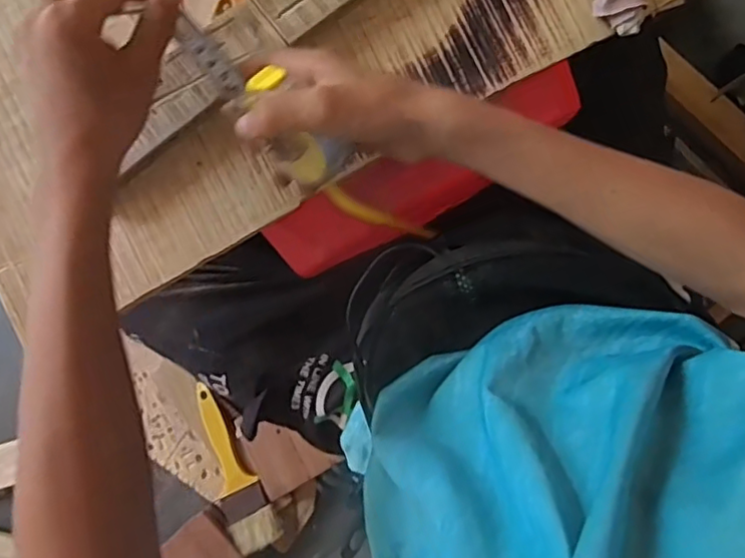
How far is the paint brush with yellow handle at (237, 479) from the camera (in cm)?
63.3
